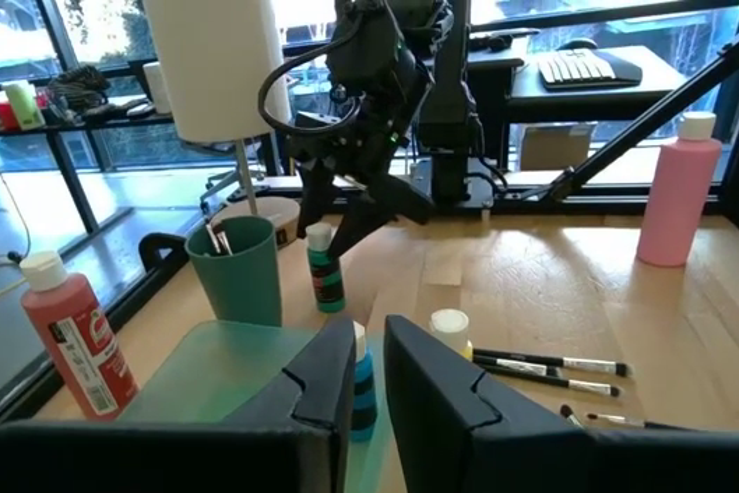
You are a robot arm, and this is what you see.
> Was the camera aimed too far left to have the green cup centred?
no
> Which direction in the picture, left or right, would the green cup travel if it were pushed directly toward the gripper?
right
